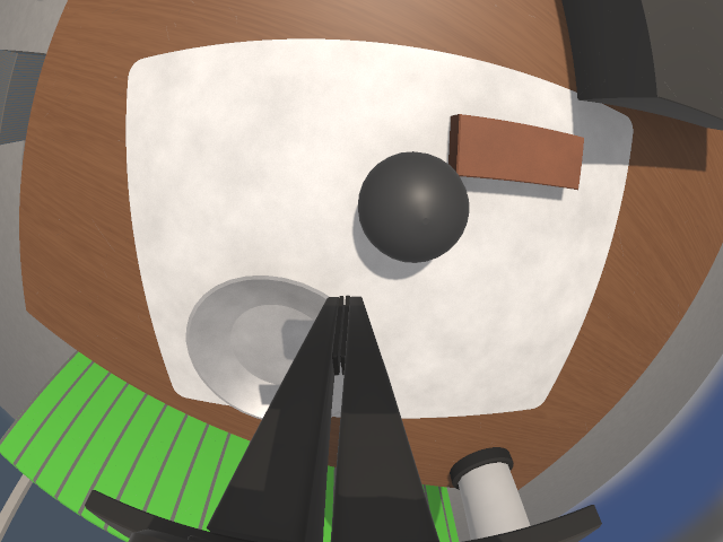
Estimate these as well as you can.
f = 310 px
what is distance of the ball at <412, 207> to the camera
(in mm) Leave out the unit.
151
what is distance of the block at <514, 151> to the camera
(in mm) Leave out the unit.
181
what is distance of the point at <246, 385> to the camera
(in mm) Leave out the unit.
269
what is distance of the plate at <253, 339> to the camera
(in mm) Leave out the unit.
254
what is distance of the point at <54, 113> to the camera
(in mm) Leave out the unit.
164
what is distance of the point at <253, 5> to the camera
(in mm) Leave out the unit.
153
